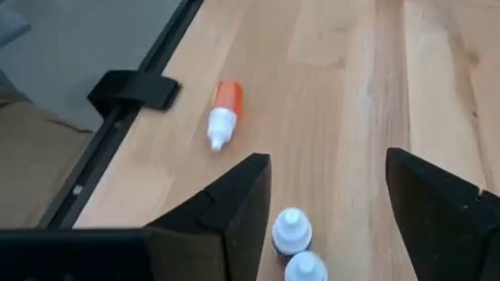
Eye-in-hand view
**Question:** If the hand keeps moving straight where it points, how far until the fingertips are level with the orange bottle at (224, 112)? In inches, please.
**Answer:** 3.9 in

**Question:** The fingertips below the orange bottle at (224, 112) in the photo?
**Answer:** yes

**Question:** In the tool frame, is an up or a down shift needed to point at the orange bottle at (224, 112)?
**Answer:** down

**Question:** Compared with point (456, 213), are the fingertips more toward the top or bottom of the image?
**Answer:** top

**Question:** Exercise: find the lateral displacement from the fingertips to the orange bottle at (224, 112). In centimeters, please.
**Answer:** 5.6 cm to the left

